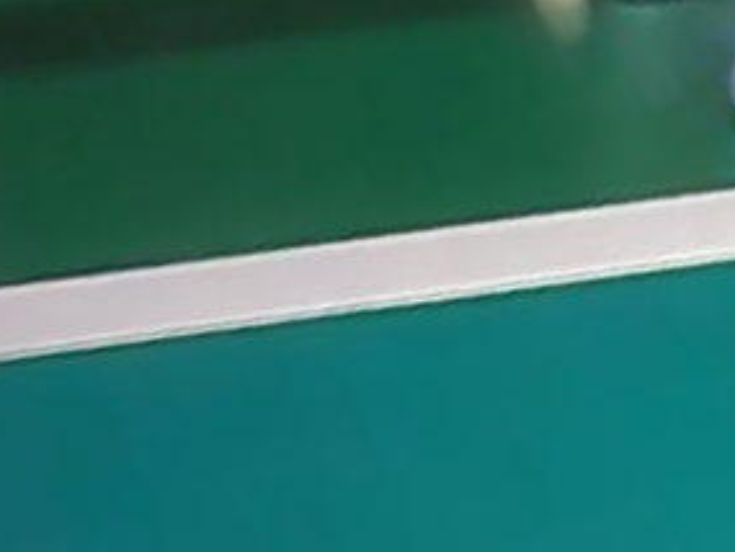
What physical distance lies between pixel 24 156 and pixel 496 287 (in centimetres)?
24.4

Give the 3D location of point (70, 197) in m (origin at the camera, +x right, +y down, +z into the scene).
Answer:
(-0.141, -0.038, 0.864)

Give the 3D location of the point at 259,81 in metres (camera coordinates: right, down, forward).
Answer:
(-0.052, -0.093, 0.877)

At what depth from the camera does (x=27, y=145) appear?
85.8 cm

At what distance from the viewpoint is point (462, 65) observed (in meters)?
0.899

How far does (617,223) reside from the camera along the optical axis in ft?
2.552

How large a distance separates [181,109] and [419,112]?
113 millimetres

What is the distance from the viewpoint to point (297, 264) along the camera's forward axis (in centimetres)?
74.9

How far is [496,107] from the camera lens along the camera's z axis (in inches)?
34.95

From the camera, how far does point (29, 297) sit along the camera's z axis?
730mm

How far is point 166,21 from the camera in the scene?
876mm

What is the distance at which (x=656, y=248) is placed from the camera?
2.525 feet

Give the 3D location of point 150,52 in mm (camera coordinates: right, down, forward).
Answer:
(-101, -105, 858)

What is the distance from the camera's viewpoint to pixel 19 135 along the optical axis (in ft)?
2.813
